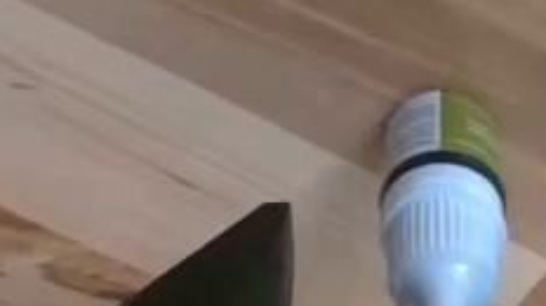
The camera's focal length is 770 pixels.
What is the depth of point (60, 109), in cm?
13.6
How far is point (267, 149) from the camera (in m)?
0.135
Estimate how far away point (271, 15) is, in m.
0.125
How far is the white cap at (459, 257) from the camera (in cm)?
10.0
